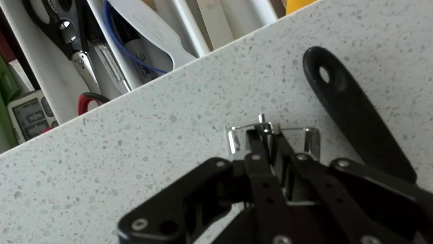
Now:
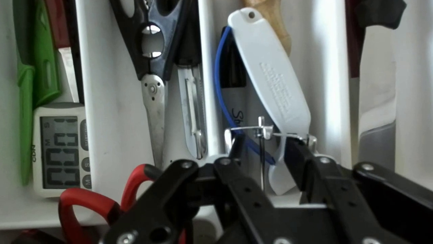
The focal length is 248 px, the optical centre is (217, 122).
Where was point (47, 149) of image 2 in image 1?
[25, 128]
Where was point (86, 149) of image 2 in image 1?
[51, 115]
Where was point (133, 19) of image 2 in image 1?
[50, 23]
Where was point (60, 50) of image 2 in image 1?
[10, 63]
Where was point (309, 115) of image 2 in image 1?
[177, 35]
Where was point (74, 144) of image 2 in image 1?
[42, 117]
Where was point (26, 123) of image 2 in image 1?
[3, 115]
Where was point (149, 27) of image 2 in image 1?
[62, 24]
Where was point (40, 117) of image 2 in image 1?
[12, 108]
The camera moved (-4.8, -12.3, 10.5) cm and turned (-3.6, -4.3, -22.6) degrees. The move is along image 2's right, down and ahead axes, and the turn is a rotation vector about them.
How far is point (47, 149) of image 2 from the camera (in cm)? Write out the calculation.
In image 1: (25, 128)
Lens distortion: small
Without the rotation = (25, 128) rotated by (3.6, 4.3, 22.6) degrees = (66, 45)
Disparity in y = 45 − 149 = -104 px
Pixels from centre = 45 − 122 = -77 px
Depth = (focal length × move down − pixels from centre × move ahead) / disparity = (248 × (-12.3) − (-77) × 10.5) / (-104) = (-3050.4 − (-808.5)) / (-104) = -2241.9 / (-104) = 21.6 cm
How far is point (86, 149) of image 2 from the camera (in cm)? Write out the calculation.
In image 1: (51, 115)
Lens distortion: small
Without the rotation = (51, 115) rotated by (3.6, 4.3, 22.6) degrees = (92, 43)
Disparity in y = 43 − 149 = -106 px
Pixels from centre = 43 − 122 = -79 px
Depth = (focal length × move down − pixels from centre × move ahead) / disparity = (248 × (-12.3) − (-79) × 10.5) / (-106) = (-3050.4 − (-829.5)) / (-106) = -2220.9 / (-106) = 21.0 cm
